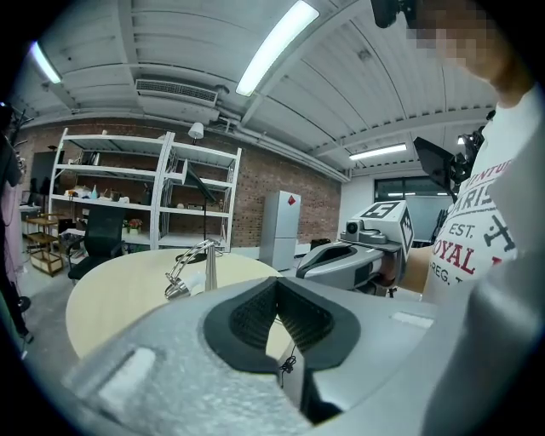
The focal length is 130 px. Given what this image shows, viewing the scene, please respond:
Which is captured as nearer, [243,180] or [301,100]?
[301,100]

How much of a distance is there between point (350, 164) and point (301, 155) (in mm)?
1891

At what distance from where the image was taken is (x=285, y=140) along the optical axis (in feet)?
8.990

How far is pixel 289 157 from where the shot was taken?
110.72 inches

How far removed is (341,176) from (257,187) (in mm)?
2685

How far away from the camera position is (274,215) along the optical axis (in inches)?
88.23

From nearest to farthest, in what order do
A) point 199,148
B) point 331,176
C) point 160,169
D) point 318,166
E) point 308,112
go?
point 160,169 < point 199,148 < point 308,112 < point 318,166 < point 331,176

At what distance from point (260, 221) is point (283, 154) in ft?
5.191

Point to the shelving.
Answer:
(128, 205)

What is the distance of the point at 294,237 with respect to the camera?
2403 millimetres

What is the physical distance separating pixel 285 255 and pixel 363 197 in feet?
10.744

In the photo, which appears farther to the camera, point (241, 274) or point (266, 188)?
point (266, 188)

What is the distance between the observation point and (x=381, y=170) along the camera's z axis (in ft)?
9.806

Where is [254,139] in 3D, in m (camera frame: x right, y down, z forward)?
(-0.347, -1.467, 2.186)

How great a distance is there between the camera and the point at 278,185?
9.387ft

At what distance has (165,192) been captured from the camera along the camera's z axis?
5.353ft

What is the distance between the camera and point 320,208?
12.027ft

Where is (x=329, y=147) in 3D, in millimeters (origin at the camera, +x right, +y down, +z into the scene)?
(1307, -1590, 2587)
